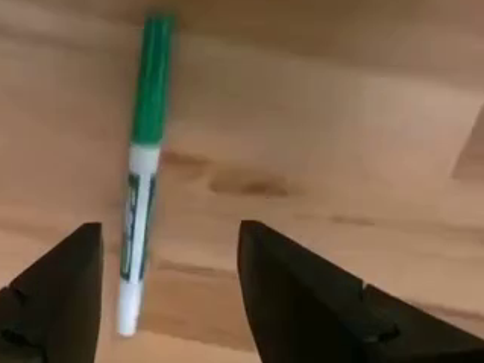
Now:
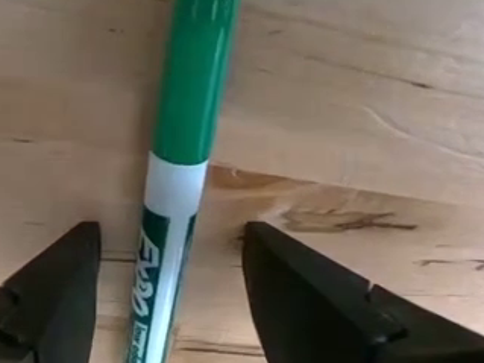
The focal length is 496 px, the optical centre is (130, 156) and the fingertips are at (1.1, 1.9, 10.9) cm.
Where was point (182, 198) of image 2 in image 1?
[147, 165]
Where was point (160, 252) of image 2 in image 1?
[135, 195]
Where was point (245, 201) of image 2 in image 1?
[184, 171]
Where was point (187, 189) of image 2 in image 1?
[149, 160]
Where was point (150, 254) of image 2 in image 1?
[133, 198]
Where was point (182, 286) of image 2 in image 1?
[154, 224]
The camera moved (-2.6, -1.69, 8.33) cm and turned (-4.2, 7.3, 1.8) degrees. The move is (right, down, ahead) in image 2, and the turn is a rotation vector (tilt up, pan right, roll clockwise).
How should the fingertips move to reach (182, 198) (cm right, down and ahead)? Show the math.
Same point in image 1: (147, 165)
Lens distortion: small
Corrected for the turn = (147, 165) rotated by (4.2, -7.3, -1.8) degrees = (83, 129)
Parallax in x = 83 − 182 = -99 px
Pixels from centre = 83 − 130 = -47 px
Depth = (focal length × move right − pixels from centre × move ahead) / parallax = (496 × (-2.6) − (-47) × 8.33) / (-99) = (-1289.6 − (-391.51)) / (-99) = -898.09 / (-99) = 9.1 cm
Right of the camera = (x − centre x) × depth / focal length = (182 − 130) × 9.1 / 496 = 1.0 cm
Down from the camera = (y − centre y) × depth / focal length = (198 − 156) × 9.1 / 496 = 0.8 cm
From the fingertips = (right, down, depth) − fingertips = (1.0, 0.8, 9.1) − (1.1, 1.9, 10.9) = (-0.1, -1.1, -1.8) cm
If I closed now, would that point be between the fingertips? maybe
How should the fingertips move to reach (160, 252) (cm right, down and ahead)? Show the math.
Same point in image 1: (135, 195)
Lens distortion: small
Corrected for the turn = (135, 195) rotated by (4.2, -7.3, -1.8) degrees = (72, 159)
Parallax in y = 159 − 252 = -93 px
Pixels from centre = 159 − 156 = 3 px
Depth = (focal length × move down − pixels from centre × move ahead) / parallax = (496 × (-1.69) − 3 × 8.33) / (-93) = (-838.24 − 24.99) / (-93) = -863.23 / (-93) = 9.3 cm
Right of the camera = (x − centre x) × depth / focal length = (160 − 130) × 9.3 / 496 = 0.6 cm
Down from the camera = (y − centre y) × depth / focal length = (252 − 156) × 9.3 / 496 = 1.8 cm
From the fingertips = (right, down, depth) − fingertips = (0.6, 1.8, 9.3) − (1.1, 1.9, 10.9) = (-0.5, -0.1, -1.6) cm
If I closed now, would that point be between the fingertips? yes
